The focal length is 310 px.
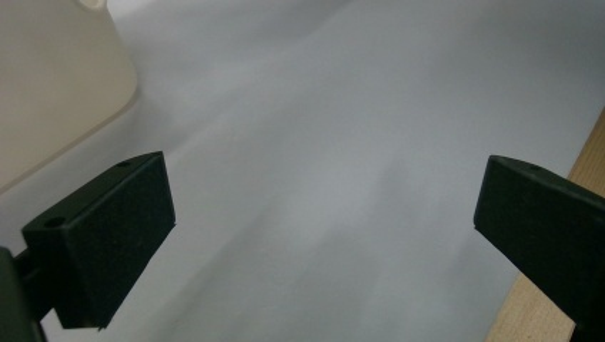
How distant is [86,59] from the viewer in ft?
0.421

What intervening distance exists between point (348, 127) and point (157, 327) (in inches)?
4.78

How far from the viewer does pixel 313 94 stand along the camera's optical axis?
17.3cm

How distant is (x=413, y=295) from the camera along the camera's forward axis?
12.0 centimetres

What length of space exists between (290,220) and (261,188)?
20 millimetres

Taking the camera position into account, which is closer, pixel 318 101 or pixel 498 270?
pixel 498 270

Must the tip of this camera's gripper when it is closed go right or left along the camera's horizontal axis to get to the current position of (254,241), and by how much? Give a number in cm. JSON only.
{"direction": "left", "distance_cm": 3.0}

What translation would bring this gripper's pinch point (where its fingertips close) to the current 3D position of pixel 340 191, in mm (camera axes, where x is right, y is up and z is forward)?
(7, -7, 31)

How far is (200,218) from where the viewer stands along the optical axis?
0.134 m

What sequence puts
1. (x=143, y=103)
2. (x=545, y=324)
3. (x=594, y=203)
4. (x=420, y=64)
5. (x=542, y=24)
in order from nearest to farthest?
(x=594, y=203) → (x=545, y=324) → (x=143, y=103) → (x=420, y=64) → (x=542, y=24)

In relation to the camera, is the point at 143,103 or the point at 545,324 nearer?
the point at 545,324

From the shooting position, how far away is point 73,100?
5.29 inches

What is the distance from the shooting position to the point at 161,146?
0.153 m

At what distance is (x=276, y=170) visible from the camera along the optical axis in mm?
147

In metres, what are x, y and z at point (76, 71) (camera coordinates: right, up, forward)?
(-0.095, 0.042, 0.128)

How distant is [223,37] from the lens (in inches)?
7.73

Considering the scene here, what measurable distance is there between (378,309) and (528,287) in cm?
6.2

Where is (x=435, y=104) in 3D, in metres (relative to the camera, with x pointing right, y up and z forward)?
(0.074, 0.037, 0.172)

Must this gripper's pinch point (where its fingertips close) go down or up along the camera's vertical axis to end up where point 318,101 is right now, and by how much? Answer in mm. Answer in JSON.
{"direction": "up", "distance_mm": 40}

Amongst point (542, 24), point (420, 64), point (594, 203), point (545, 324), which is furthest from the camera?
point (542, 24)

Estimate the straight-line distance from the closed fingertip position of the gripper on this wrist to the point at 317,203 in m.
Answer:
0.030

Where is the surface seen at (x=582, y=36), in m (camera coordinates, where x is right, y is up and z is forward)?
(0.188, 0.091, 0.207)

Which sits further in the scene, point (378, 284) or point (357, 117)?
point (357, 117)

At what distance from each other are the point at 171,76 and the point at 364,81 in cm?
11.1

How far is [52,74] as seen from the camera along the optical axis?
0.121 m

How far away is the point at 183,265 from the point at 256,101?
0.300 feet

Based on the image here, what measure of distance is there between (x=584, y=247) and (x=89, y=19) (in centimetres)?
16.9
